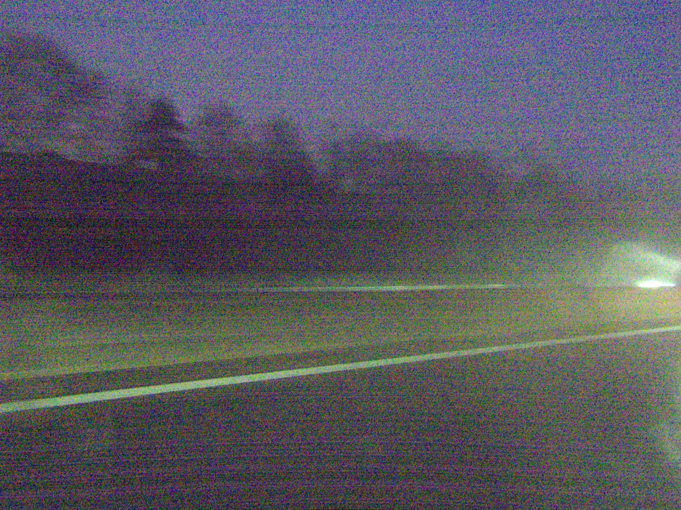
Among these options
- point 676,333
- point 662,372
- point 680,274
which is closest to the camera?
point 662,372

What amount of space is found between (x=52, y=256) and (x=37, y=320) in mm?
25902

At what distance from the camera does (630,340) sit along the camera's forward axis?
25.9 feet

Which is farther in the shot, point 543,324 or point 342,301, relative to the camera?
point 543,324

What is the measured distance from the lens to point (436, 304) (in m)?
8.43

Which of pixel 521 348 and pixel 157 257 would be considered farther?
pixel 157 257

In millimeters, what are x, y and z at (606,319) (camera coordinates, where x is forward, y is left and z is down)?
(10781, -6947, 1626)

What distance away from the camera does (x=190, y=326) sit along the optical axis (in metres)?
6.17

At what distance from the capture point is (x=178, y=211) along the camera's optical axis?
104 ft

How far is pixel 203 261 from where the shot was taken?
102 ft

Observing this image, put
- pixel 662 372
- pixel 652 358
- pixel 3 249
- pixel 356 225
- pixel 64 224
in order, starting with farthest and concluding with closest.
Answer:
pixel 356 225 → pixel 64 224 → pixel 3 249 → pixel 652 358 → pixel 662 372

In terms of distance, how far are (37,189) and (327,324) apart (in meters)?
29.5

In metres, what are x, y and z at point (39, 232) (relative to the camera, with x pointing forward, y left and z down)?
(28.38, 20.09, -1.44)

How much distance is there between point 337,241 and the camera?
125 ft

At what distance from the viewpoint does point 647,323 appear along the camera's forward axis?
9.91 m

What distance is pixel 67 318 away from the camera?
551 cm

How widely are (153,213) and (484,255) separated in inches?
1305

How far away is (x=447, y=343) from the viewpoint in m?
7.15

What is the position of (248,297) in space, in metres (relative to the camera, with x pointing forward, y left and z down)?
(6.68, 1.46, 0.65)

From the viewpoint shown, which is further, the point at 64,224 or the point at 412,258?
the point at 412,258

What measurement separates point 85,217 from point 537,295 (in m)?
29.3

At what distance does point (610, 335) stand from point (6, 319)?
409 inches

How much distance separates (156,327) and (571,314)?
30.8ft
